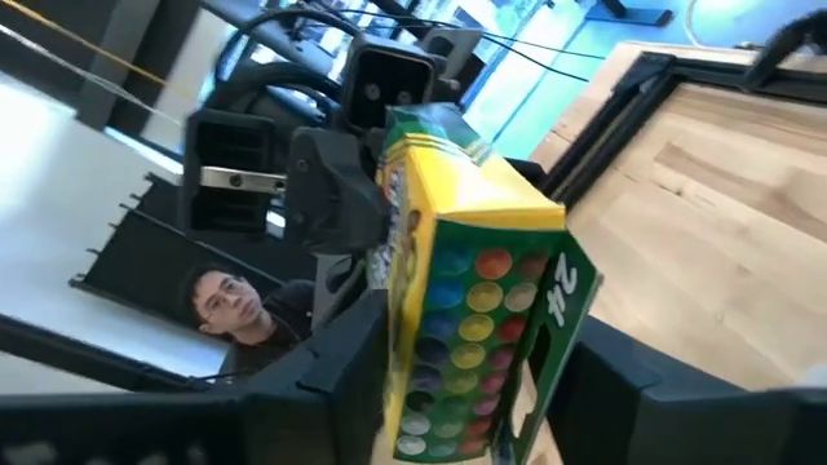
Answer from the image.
(1) fingertips to the pack located at [467, 322] under 40 mm? (Y/N)
Solution: Y
